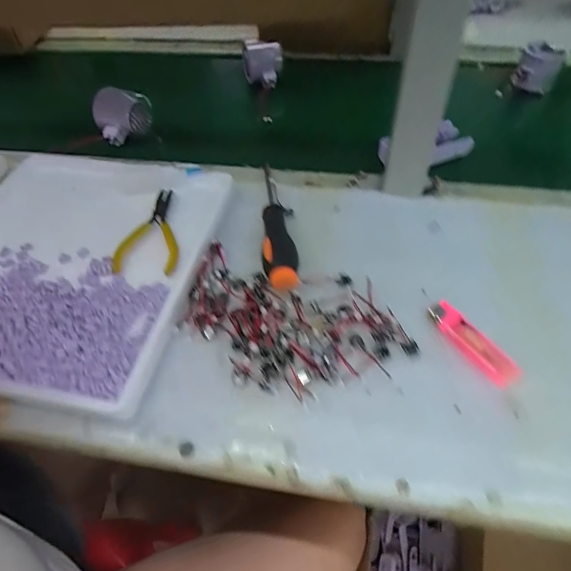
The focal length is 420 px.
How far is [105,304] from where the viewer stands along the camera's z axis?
35.5 centimetres

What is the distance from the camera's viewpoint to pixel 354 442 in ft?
0.98

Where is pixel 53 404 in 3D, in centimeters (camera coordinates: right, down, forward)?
(-17.3, 8.9, 31.2)

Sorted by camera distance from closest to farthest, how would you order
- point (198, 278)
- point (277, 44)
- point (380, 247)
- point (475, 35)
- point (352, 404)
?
point (352, 404) → point (198, 278) → point (380, 247) → point (277, 44) → point (475, 35)

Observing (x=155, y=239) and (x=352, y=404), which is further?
(x=155, y=239)

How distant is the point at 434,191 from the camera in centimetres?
47.0

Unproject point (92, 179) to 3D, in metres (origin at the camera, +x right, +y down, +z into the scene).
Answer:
(-0.216, -0.118, 0.468)

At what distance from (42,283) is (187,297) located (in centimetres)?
12.8

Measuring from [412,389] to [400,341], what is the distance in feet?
0.13

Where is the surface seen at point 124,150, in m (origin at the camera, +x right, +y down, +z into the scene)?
(-0.215, -0.180, 0.560)

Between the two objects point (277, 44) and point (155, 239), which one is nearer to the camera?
point (155, 239)

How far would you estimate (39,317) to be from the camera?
347 millimetres

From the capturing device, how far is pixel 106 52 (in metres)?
0.76

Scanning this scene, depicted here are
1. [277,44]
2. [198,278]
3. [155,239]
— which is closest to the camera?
[198,278]

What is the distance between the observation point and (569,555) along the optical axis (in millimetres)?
660

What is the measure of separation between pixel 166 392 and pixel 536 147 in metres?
0.87

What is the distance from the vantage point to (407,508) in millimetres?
282

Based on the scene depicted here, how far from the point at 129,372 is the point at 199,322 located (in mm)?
70

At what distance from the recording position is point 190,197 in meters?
0.46

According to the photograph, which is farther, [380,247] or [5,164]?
[5,164]

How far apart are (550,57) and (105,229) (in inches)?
24.81

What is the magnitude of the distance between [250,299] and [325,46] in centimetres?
49.6

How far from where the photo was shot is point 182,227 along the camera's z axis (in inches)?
18.54
